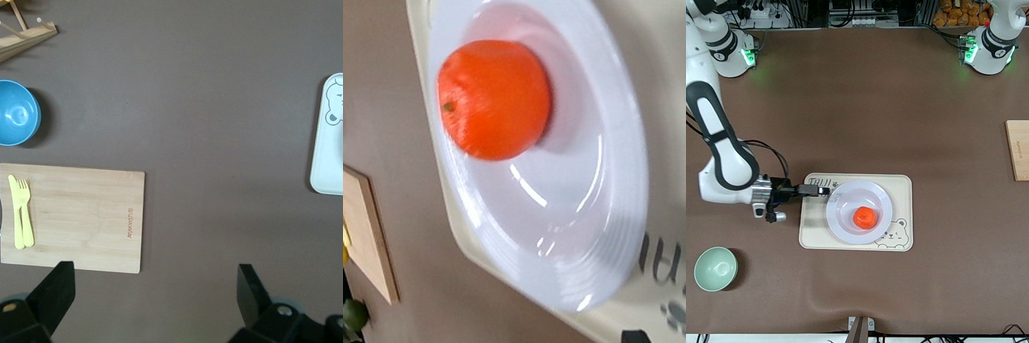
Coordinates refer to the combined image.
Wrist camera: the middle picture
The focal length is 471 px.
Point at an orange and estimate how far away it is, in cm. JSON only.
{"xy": [493, 99], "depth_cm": 27.1}
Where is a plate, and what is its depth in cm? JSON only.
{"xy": [590, 226], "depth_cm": 29.7}
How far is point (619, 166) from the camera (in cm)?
24.5
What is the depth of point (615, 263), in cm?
27.0
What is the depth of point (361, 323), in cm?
120.6
